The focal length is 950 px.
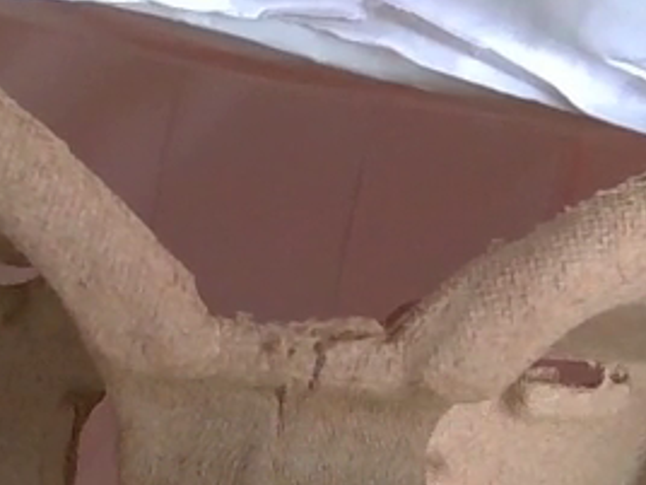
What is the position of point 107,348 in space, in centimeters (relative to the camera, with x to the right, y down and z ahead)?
(-1.6, 0.8, 7.0)

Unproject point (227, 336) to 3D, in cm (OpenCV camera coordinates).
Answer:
(-0.7, 0.7, 7.0)

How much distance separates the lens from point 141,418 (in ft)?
0.238

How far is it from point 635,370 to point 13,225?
85 mm

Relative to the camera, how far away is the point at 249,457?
0.239 feet

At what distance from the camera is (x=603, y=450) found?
128mm

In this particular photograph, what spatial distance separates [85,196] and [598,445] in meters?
0.085

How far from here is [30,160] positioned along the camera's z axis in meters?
0.068

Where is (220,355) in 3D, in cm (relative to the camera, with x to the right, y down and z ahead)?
(-0.8, 0.8, 7.0)

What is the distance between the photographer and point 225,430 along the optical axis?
73mm

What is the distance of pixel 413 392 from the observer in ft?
0.241

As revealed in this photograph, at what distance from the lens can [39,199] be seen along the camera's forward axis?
0.224 ft

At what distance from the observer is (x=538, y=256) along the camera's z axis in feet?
0.238

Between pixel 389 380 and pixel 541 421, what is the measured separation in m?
0.053

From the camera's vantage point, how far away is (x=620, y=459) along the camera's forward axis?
0.130m
